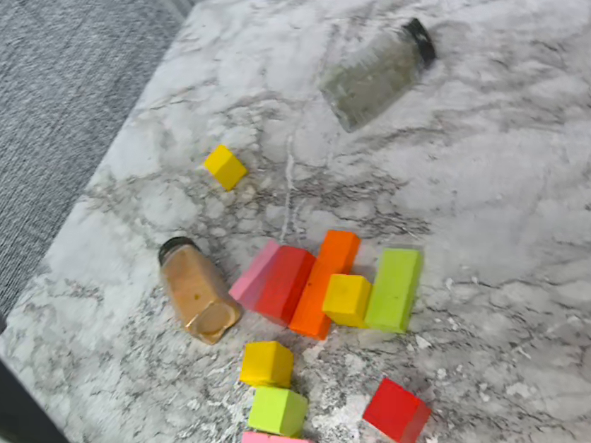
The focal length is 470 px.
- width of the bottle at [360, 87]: 5.4 centimetres
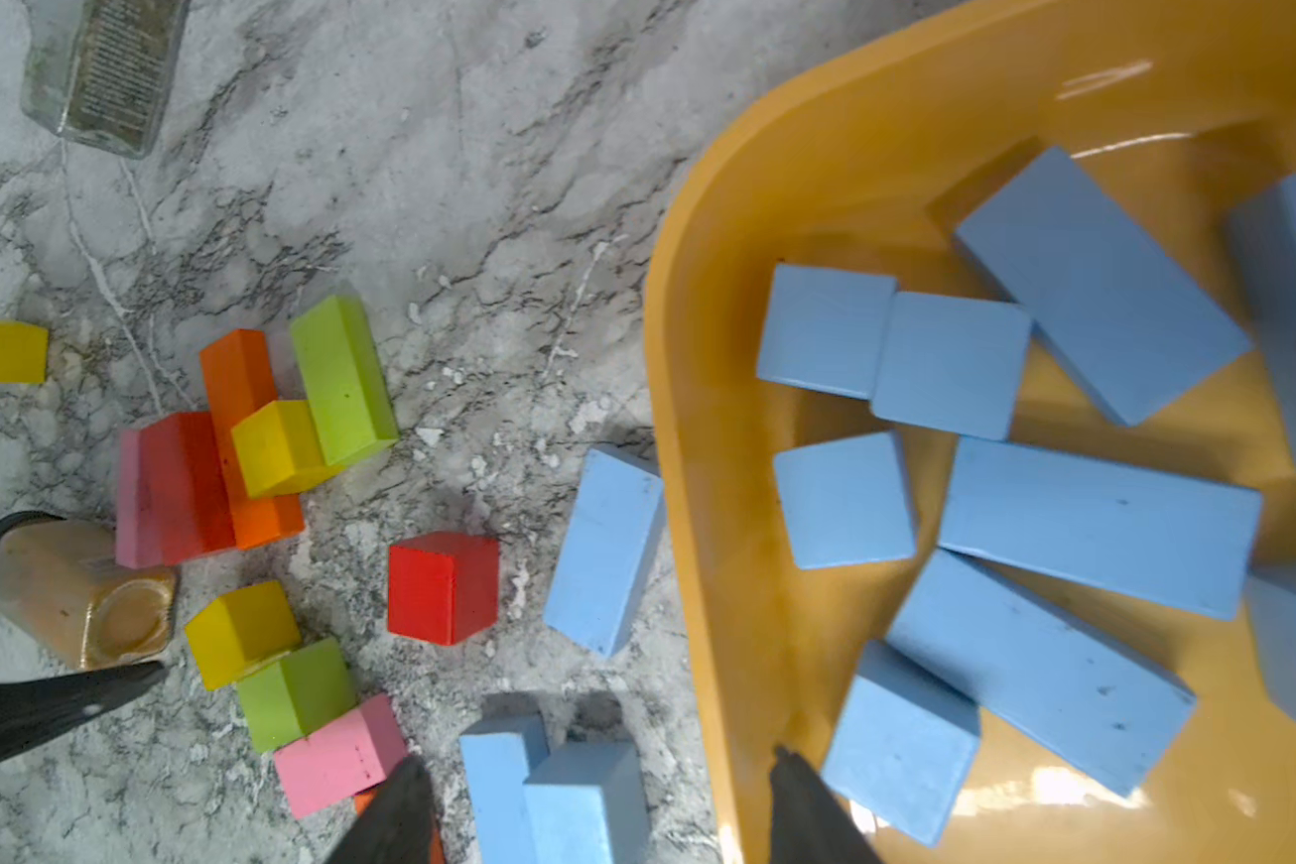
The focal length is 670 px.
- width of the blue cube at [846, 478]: 3.1 centimetres
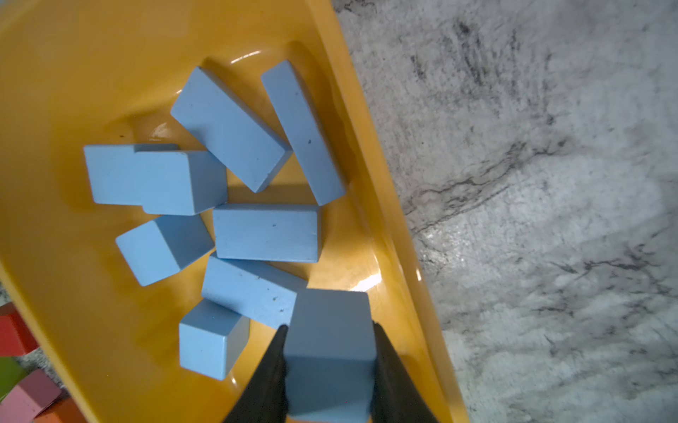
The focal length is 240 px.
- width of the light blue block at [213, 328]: 3.9 centimetres
